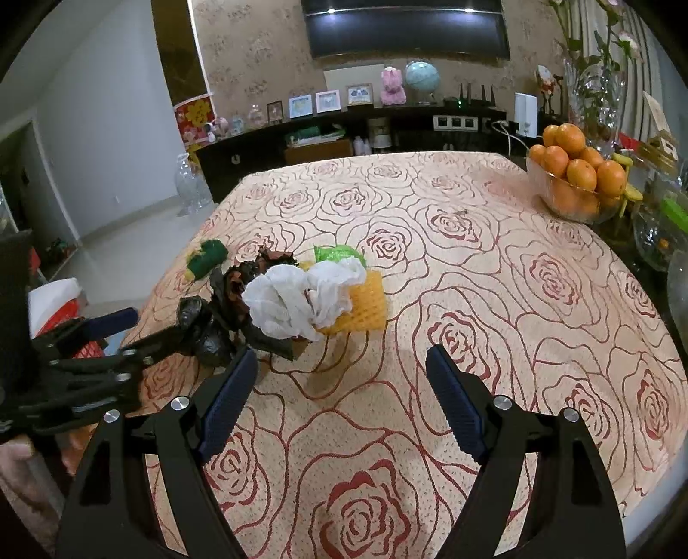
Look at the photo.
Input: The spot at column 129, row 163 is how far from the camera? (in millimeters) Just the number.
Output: 1634
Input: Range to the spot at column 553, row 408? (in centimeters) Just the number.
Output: 12.7
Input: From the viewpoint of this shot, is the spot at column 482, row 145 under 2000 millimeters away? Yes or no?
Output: Yes.
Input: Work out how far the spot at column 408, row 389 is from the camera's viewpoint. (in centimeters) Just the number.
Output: 16.9
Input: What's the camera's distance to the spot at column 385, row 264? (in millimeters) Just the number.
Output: 271
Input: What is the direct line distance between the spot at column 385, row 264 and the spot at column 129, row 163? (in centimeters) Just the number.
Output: 260.5
